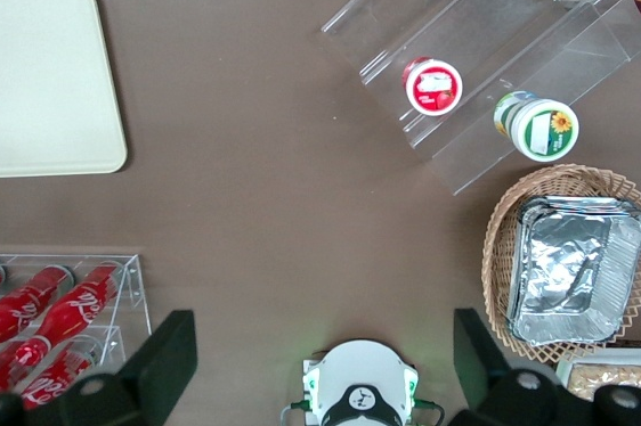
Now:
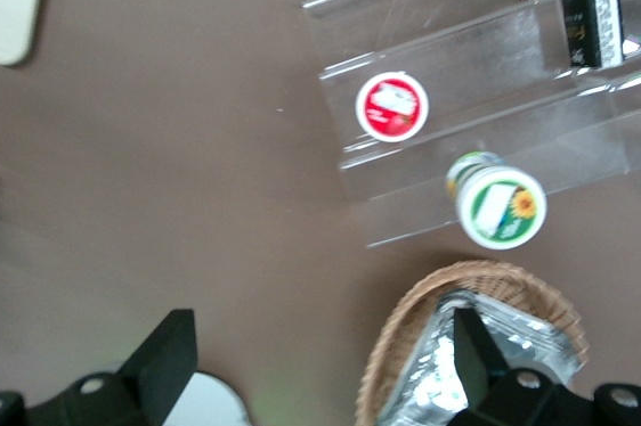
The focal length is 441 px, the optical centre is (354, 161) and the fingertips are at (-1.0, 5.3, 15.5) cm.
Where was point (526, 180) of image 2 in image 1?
[556, 105]
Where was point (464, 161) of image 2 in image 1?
[503, 104]
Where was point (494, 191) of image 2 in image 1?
[536, 122]
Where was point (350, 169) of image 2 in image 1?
[419, 144]
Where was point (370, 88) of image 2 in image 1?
[413, 81]
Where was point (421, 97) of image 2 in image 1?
[453, 72]
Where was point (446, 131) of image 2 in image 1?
[479, 87]
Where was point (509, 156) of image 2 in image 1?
[535, 87]
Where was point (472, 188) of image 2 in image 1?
[520, 126]
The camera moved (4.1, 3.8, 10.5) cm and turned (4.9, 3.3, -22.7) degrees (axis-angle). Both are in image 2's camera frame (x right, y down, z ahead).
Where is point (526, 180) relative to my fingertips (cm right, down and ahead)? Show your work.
In image 1: (556, 105)
Lens distortion: small
Without the rotation = (556, 105) rotated by (-4.9, -3.3, 22.7) degrees = (525, 218)
Parallax in y = 218 - 180 = 38 px
Pixels from centre = 218 - 161 = 57 px
Depth = (focal length × move down - pixels from centre × move ahead) / parallax = (441 × 3.8 - 57 × 10.5) / 38 = (1675.8 - 598.5) / 38 = 1077.3 / 38 = 28.3 cm
Right of the camera = (x - centre x) × depth / focal length = (526 - 354) × 28.3 / 441 = 11.0 cm
Down from the camera = (y - centre y) × depth / focal length = (180 - 161) × 28.3 / 441 = 1.2 cm
Offset = (right, down, depth) - fingertips = (11.0, 1.2, 28.3) - (-1.0, 5.3, 15.5) = (12.0, -4.1, 12.8) cm
Between the fingers? no
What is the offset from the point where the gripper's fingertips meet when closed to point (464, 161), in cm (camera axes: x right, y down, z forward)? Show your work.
In image 1: (503, 104)
Lens distortion: small
Without the rotation = (503, 104) rotated by (-4.9, -3.3, 22.7) degrees = (478, 197)
Parallax in y = 197 - 161 = 36 px
Pixels from centre = 197 - 161 = 36 px
Depth = (focal length × move down - pixels from centre × move ahead) / parallax = (441 × 3.8 - 36 × 10.5) / 36 = (1675.8 - 378) / 36 = 1297.8 / 36 = 36.0 cm
Right of the camera = (x - centre x) × depth / focal length = (464 - 354) × 36.0 / 441 = 9.0 cm
Down from the camera = (y - centre y) × depth / focal length = (161 - 161) × 36.0 / 441 = 0.0 cm
Offset = (right, down, depth) - fingertips = (9.0, 0.0, 36.0) - (-1.0, 5.3, 15.5) = (10.0, -5.3, 20.5) cm
Between the fingers? no
